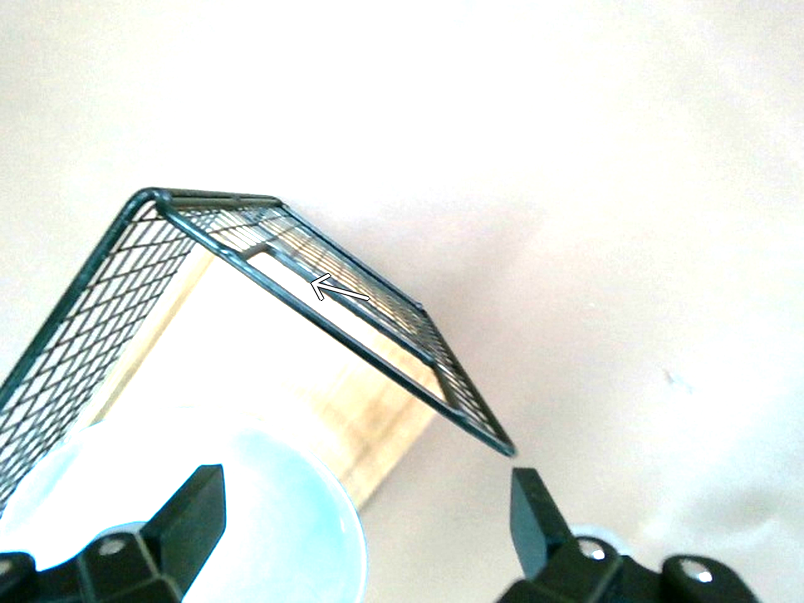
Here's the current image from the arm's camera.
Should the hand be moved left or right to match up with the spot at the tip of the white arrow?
left
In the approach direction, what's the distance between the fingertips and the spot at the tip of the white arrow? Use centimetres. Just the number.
5.3
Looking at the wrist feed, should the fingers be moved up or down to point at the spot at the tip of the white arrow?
up
